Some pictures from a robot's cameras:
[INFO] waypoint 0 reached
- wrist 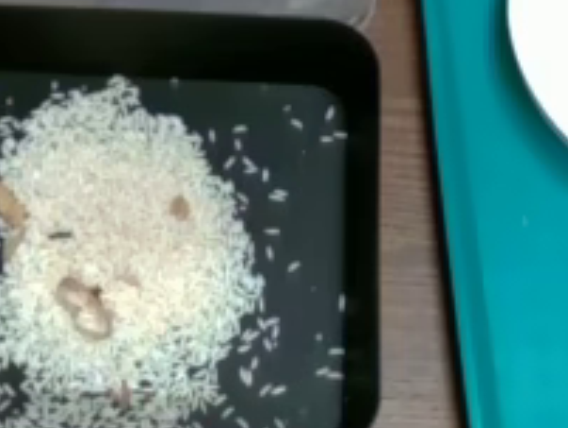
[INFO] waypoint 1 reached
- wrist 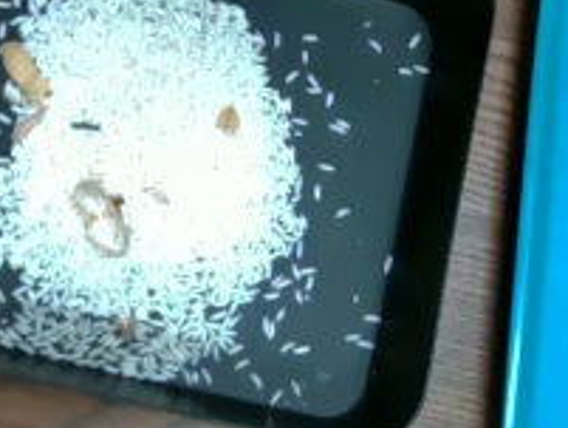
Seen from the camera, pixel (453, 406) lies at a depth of 34.7 centimetres.
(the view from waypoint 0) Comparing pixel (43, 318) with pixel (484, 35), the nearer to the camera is pixel (43, 318).
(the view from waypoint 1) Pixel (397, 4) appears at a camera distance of 36.9 centimetres.
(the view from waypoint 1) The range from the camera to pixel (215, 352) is 33.3 centimetres.
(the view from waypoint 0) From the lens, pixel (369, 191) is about 38.5 centimetres away.
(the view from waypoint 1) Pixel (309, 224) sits 34.6 centimetres from the camera.
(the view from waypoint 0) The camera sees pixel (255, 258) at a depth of 39.7 centimetres.
